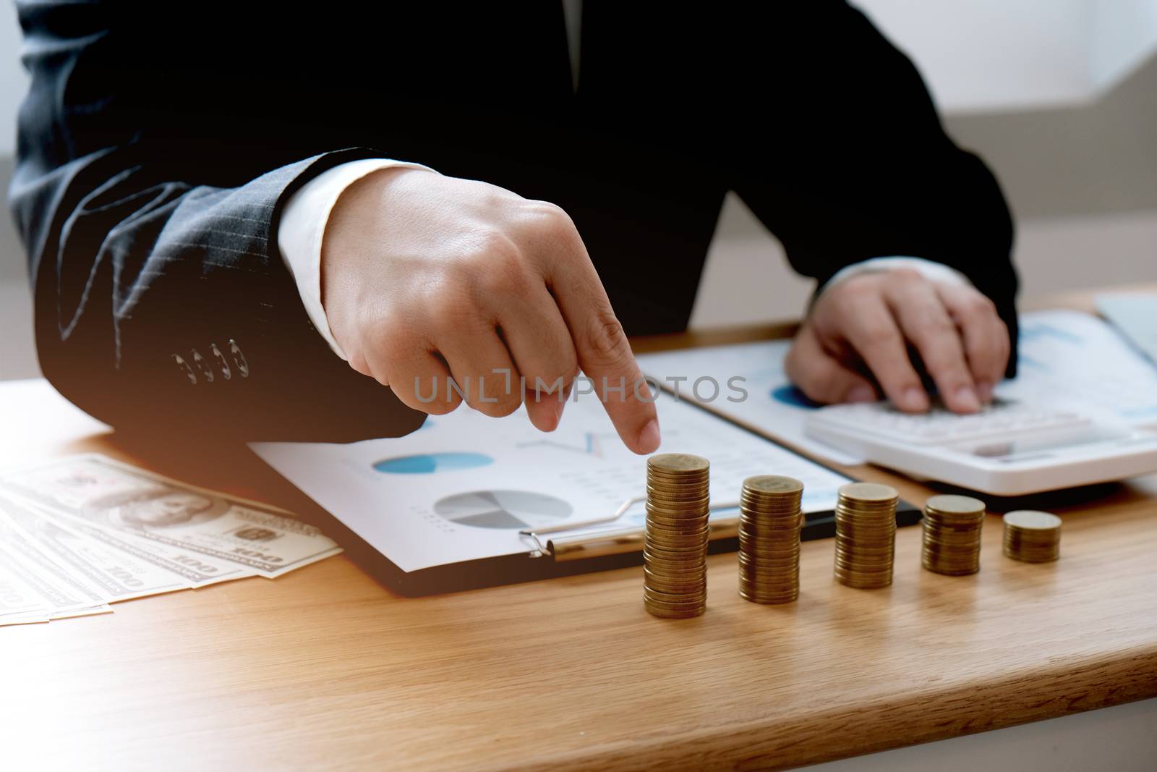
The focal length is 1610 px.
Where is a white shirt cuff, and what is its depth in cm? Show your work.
Pixel: (312, 231)
Opposite edges: (310, 320), (343, 163)
Apparent size = √((343 - 310)² + (320 - 163)²) = 160 px
Real size ≈ 5.6 cm
Distance from the camera = focal length · real size / apparent size = 1610 · 5.6 / 160 = 56.4 cm
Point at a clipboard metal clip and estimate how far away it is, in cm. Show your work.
Pixel: (599, 521)
Opposite edges: (521, 535), (738, 503)
Apparent size = √((738 - 521)² + (535 - 503)²) = 219 px
Real size ≈ 7.7 cm
Distance from the camera = focal length · real size / apparent size = 1610 · 7.7 / 219 = 56.6 cm
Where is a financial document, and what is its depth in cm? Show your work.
Pixel: (520, 478)
Opposite edges: (265, 459), (844, 478)
Apparent size = √((844 - 265)² + (478 - 459)²) = 579 px
Real size ≈ 22.6 cm
Distance from the camera = focal length · real size / apparent size = 1610 · 22.6 / 579 = 62.8 cm
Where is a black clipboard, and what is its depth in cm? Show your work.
Pixel: (539, 559)
Opposite edges: (289, 508), (919, 508)
Apparent size = 919 - 289 = 630 px
Real size ≈ 21.7 cm
Distance from the camera = focal length · real size / apparent size = 1610 · 21.7 / 630 = 55.5 cm
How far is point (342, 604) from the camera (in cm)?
53.4
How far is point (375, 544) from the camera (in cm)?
56.0
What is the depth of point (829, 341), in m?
0.793
